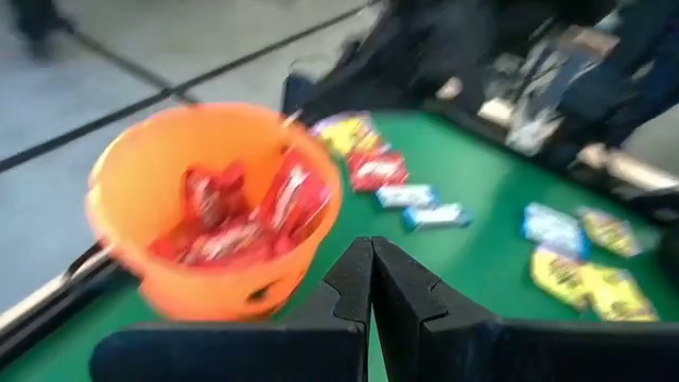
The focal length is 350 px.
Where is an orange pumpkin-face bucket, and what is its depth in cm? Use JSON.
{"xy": [208, 134], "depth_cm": 32.1}
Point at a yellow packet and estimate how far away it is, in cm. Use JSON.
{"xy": [555, 270], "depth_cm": 42.8}
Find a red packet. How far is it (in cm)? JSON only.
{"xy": [378, 170], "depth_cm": 48.7}
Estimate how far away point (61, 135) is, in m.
1.584
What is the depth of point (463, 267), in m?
0.413
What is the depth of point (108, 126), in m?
1.683
